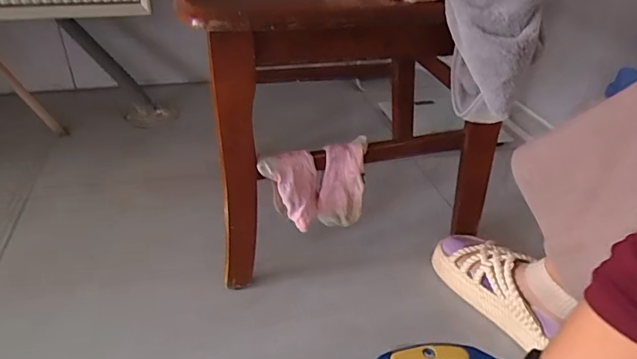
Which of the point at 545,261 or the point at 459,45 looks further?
the point at 545,261

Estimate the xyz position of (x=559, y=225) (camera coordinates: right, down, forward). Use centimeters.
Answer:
(29.3, 5.6, 56.3)

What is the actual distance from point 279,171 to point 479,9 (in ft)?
1.019

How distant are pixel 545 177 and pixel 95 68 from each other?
50.20 inches

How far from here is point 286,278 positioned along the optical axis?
2.456 ft

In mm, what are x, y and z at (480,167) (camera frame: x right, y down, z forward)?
(254, -19, 725)

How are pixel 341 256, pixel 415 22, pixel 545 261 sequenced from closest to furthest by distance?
pixel 415 22 → pixel 545 261 → pixel 341 256

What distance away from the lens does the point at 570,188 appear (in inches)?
21.03

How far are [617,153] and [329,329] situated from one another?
43.3 centimetres

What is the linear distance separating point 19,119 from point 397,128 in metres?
1.083

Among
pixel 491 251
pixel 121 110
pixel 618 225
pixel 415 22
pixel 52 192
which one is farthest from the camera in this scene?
pixel 121 110

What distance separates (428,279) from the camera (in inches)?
29.96

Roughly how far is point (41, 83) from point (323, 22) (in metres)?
1.170

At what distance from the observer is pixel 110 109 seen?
121.9 centimetres

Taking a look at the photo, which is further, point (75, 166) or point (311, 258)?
point (75, 166)

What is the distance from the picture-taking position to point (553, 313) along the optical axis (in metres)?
0.610

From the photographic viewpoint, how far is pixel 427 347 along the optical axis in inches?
19.62

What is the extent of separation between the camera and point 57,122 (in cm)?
112.6

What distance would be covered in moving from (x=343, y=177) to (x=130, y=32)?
929 mm

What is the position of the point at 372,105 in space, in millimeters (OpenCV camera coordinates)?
(158, -219, 1369)

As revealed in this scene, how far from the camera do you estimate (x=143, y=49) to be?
1.357 metres

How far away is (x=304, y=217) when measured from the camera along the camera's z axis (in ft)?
2.127

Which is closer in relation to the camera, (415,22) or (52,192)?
(415,22)
